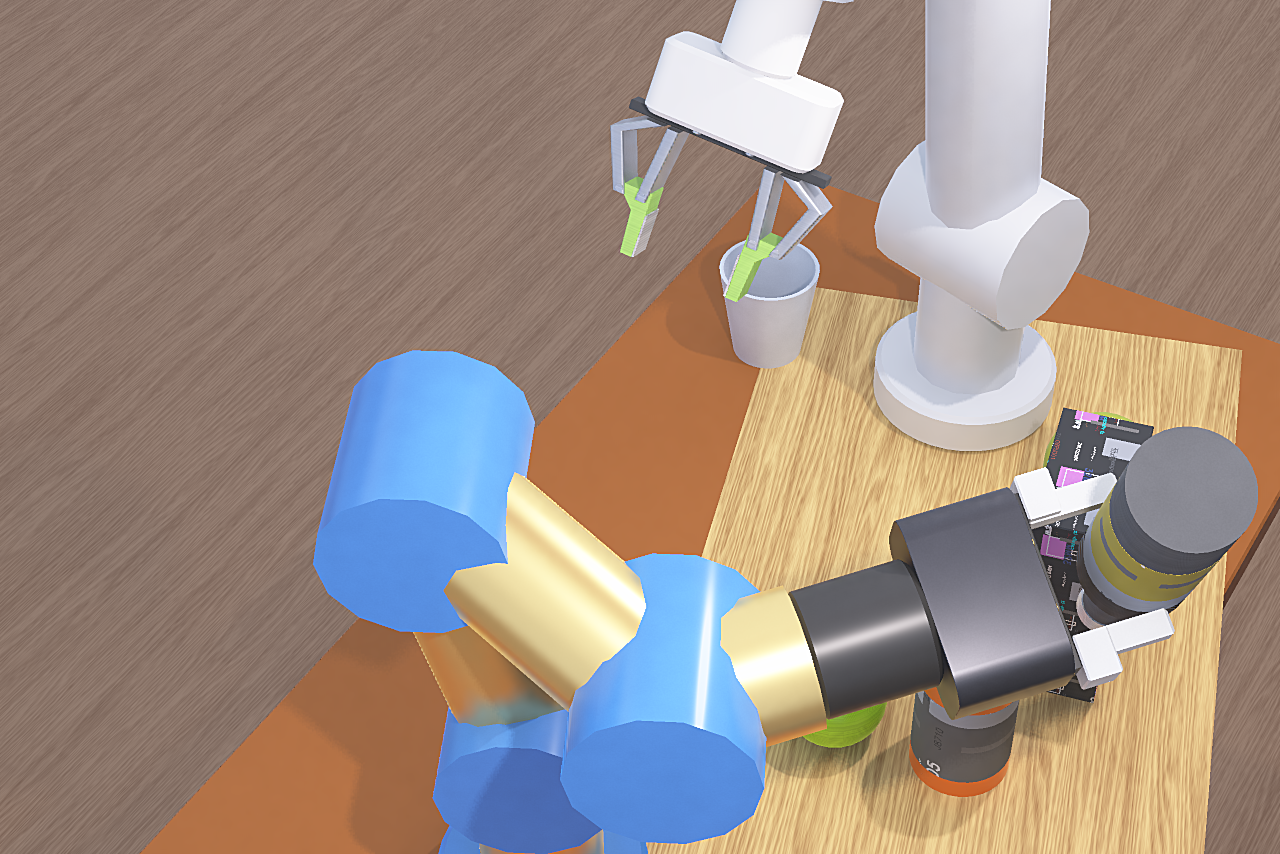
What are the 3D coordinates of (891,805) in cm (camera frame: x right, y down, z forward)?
(16.0, 24.1, 138.0)

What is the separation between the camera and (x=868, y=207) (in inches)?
71.80

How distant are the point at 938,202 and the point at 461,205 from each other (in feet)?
6.239

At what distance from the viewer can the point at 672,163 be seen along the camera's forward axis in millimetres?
1298

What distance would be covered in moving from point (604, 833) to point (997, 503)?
383 mm

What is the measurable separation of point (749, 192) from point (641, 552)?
1.862 metres

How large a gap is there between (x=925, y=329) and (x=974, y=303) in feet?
0.256

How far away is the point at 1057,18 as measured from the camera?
144.65 inches

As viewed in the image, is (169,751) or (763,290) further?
(169,751)

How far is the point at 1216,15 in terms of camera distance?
12.051 ft

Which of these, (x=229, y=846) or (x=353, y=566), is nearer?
(x=353, y=566)

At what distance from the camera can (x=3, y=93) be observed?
356.4 centimetres

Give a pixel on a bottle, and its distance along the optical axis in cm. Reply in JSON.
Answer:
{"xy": [1164, 525], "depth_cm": 97.8}

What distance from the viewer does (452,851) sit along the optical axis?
1.318 m

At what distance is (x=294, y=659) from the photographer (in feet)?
8.791

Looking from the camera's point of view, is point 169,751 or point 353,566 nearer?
point 353,566

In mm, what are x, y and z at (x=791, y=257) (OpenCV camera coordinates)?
(117, -131, 1673)

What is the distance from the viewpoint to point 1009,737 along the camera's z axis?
4.472 ft
